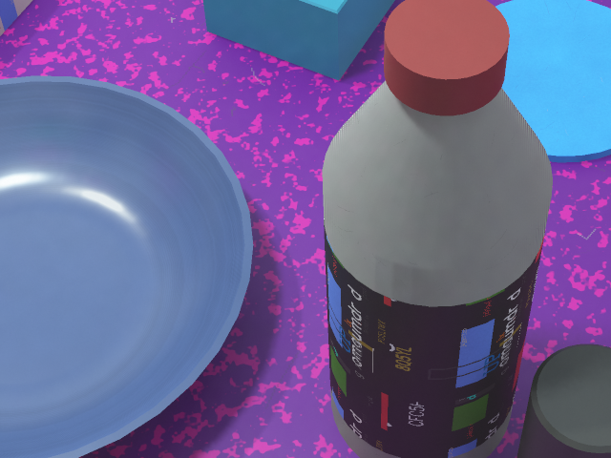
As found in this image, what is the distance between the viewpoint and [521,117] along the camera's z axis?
35.5 centimetres

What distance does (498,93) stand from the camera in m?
0.338

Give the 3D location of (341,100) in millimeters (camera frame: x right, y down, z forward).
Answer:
(15, -53, 550)

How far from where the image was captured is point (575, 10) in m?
0.570

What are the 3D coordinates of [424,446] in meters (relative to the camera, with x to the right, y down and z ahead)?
(0.038, 0.069, 0.428)

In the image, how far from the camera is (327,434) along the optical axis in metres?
0.460

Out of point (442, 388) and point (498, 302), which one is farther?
point (442, 388)

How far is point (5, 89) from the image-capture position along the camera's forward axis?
1.712 feet

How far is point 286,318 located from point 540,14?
0.597 ft

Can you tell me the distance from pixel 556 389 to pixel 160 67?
9.93 inches

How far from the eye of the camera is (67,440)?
1.453ft

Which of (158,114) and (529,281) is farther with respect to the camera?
(158,114)

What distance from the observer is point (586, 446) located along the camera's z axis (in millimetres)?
372

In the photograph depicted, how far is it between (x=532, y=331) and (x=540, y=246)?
115mm

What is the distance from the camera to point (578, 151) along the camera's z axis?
525 millimetres

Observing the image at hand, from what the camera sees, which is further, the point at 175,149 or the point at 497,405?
the point at 175,149

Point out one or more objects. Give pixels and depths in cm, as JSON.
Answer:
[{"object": "bottle", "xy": [432, 240], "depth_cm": 34.4}]

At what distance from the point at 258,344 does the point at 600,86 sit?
180mm
